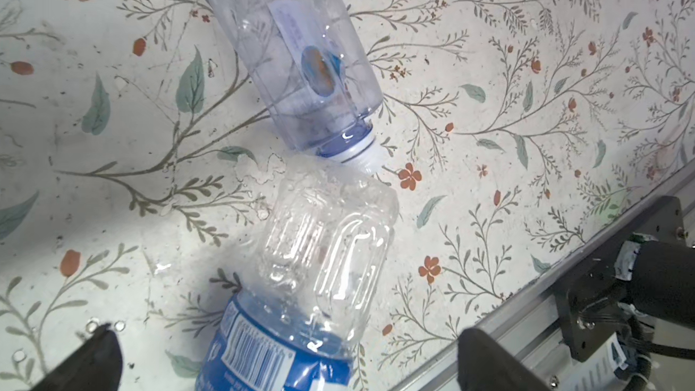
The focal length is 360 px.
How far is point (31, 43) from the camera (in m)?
0.157
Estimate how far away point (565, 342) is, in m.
0.301
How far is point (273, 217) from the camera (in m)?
0.201
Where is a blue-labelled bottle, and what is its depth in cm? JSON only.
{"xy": [276, 375], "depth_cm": 14.4}
